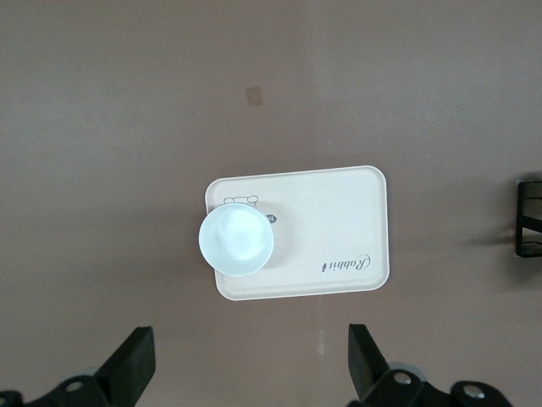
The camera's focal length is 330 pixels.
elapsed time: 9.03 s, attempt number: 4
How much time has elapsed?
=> 9.03 s
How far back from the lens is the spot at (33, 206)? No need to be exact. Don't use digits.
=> five hundred seventy-eight millimetres
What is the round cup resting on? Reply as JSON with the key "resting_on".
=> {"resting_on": "white tray"}
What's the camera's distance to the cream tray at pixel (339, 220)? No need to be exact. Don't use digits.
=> five hundred sixty-six millimetres
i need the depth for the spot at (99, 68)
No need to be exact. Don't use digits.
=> five hundred thirty-six millimetres
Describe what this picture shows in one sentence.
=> A pale blue cup sits at the left end of a white rectangular tray on a plain brownish-grey surface, with black gripper parts at the bottom and a black object at the right edge.
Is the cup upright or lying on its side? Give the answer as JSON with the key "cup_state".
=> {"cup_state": "upright"}
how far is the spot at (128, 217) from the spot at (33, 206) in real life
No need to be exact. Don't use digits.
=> one hundred seventy-two millimetres
